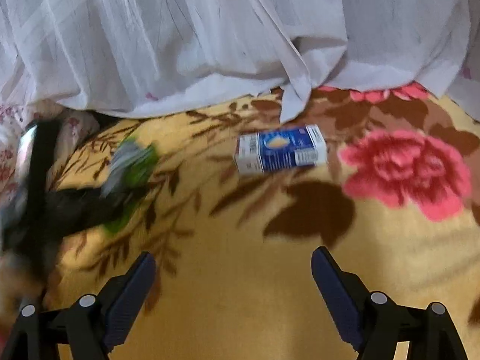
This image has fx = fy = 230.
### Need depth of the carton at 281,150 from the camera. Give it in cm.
27.1 centimeters.

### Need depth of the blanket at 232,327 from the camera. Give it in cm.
16.6 centimeters.

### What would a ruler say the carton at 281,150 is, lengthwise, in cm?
11.5 centimeters.

